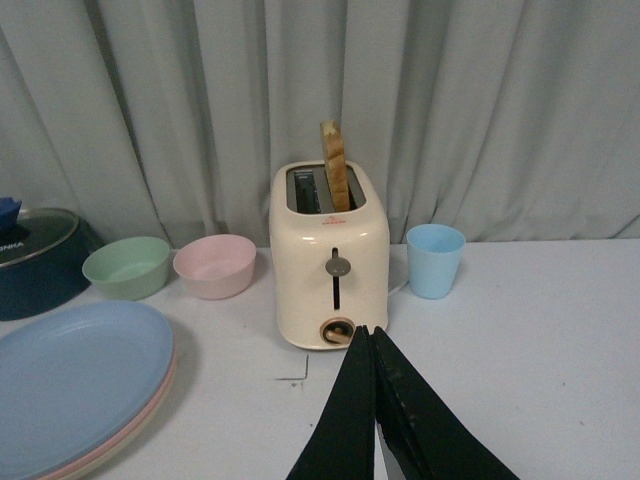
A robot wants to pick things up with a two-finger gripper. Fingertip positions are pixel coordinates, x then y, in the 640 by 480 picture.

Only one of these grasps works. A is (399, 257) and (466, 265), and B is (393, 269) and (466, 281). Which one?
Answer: A

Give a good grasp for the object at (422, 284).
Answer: [[399, 249], [467, 260]]

